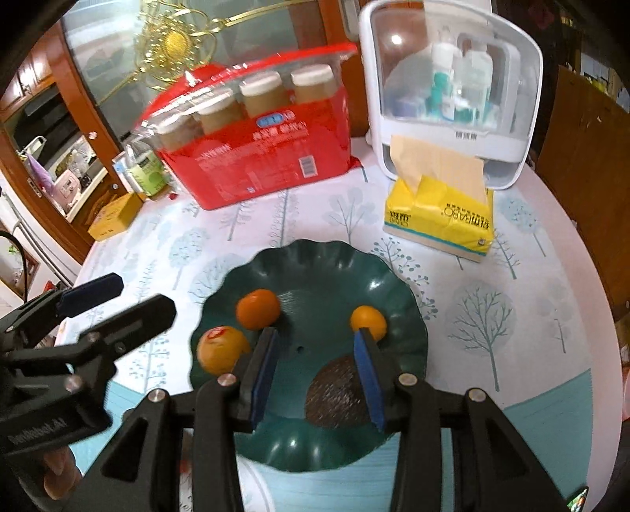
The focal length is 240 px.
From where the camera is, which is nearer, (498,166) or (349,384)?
(349,384)

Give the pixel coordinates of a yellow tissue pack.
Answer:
[445, 219]

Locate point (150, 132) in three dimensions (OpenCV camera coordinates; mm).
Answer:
(-241, -201, 245)

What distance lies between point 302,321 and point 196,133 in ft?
0.954

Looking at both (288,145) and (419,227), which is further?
(288,145)

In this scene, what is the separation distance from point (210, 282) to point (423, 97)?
441mm

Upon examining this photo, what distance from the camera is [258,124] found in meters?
0.269

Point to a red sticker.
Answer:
(216, 332)

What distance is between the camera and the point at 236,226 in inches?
14.16

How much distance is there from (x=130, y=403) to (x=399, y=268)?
405 millimetres

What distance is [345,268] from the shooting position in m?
0.261

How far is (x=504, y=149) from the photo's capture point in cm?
22.4

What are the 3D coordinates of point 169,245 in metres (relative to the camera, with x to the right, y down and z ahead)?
(-0.265, -0.046, 0.375)

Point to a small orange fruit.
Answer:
(368, 322)

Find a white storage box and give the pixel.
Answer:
(449,79)

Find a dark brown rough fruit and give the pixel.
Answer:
(339, 394)

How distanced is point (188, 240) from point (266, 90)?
270mm

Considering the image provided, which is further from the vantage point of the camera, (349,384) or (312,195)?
(312,195)

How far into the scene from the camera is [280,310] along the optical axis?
0.844 feet

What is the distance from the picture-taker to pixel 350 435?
17.0 centimetres

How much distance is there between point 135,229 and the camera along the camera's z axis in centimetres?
44.3

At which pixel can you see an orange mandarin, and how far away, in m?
(258, 308), 0.226 m

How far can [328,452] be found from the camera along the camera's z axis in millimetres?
162
